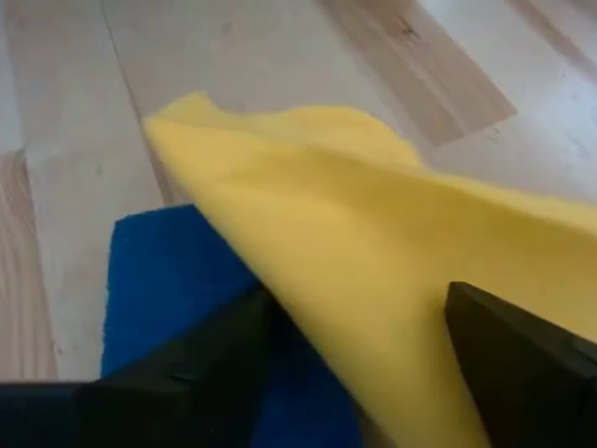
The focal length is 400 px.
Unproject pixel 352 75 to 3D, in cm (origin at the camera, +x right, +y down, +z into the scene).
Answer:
(2.2, -5.9, 15.9)

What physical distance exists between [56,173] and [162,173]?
39 millimetres

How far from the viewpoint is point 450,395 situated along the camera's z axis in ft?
0.298

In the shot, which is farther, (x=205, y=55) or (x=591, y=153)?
(x=205, y=55)

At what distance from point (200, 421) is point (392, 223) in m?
0.072

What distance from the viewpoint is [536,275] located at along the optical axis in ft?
0.345

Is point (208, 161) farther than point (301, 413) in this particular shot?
Yes

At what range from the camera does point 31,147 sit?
0.515ft

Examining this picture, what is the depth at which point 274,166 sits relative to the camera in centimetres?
11.8

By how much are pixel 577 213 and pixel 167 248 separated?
12.0 centimetres

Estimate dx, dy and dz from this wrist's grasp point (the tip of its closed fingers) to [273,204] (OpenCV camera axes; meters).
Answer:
(-0.026, -0.025, 0.005)

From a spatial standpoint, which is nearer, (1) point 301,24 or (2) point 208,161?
(2) point 208,161

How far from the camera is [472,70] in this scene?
15.6 centimetres

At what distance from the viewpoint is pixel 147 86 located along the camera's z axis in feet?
0.544

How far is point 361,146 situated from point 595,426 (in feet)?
0.326

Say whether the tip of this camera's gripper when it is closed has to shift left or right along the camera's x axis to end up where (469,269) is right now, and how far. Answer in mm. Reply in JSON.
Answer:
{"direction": "right", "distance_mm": 28}

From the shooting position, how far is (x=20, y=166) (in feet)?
0.503

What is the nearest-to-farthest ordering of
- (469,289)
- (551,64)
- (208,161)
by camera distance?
(469,289) < (208,161) < (551,64)

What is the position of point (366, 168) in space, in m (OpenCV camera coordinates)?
(0.020, -0.016, 0.115)

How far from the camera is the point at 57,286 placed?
130 mm

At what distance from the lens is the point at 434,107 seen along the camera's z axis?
0.149 metres

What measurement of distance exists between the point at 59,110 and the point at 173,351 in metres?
0.137

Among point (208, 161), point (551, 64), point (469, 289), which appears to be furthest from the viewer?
point (551, 64)

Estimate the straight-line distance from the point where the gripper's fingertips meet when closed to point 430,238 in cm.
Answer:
2.4

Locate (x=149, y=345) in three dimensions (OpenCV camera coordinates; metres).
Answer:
(-0.038, 0.031, 0.107)

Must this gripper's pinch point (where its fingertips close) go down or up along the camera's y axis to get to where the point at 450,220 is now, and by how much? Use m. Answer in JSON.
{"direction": "up", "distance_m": 0.021}

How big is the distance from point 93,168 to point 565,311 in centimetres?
15.8
